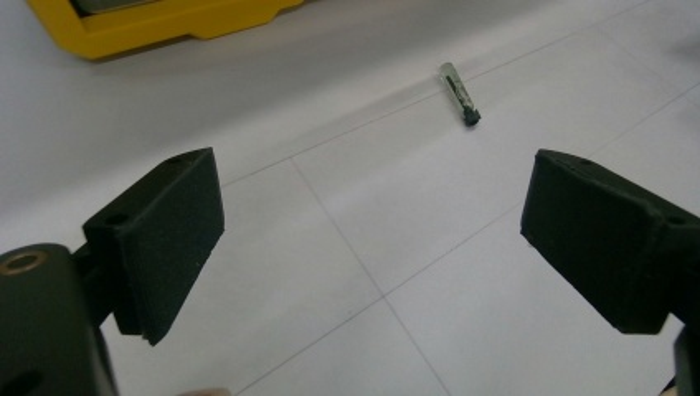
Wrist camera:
(1) How far away does point [7, 223] sit from the point where this was shot? A rough figure will do.
Solution: roughly 0.16 metres
(2) Who is nearer to the camera, point [189, 88] or point [537, 91]?
Solution: point [189, 88]
(3) From this vantage point, how far off is point [390, 55]? A rough figure will do.
Solution: roughly 0.26 metres
